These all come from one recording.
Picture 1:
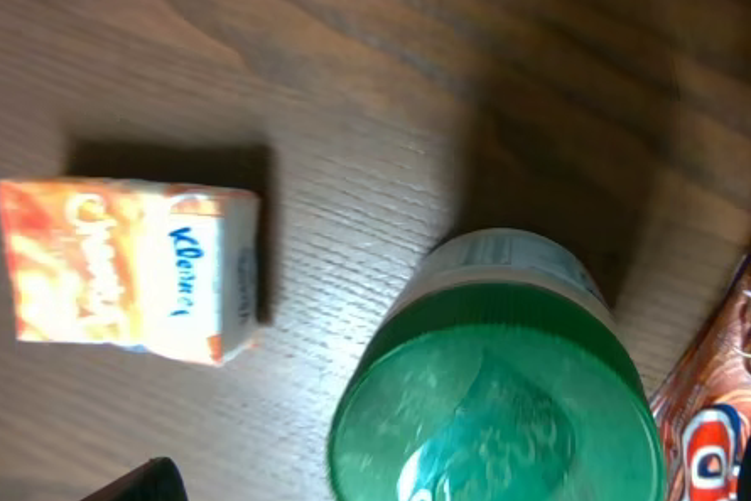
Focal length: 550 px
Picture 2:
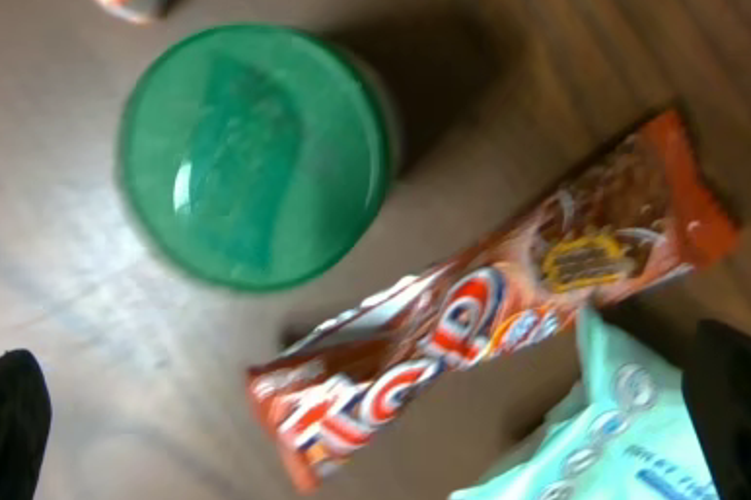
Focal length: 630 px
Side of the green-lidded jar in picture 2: left.
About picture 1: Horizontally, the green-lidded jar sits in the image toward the right.
